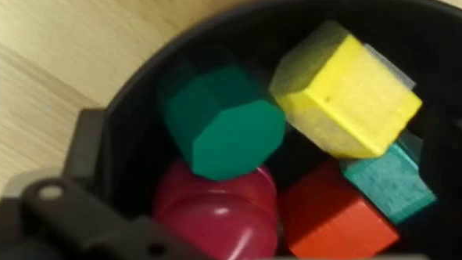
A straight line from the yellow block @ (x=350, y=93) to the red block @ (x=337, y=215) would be 2.3 inches long.
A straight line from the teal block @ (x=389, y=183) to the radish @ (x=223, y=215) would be 2.7 inches long.
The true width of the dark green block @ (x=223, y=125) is 1.5 inches.
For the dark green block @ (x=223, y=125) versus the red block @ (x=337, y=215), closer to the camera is the dark green block.
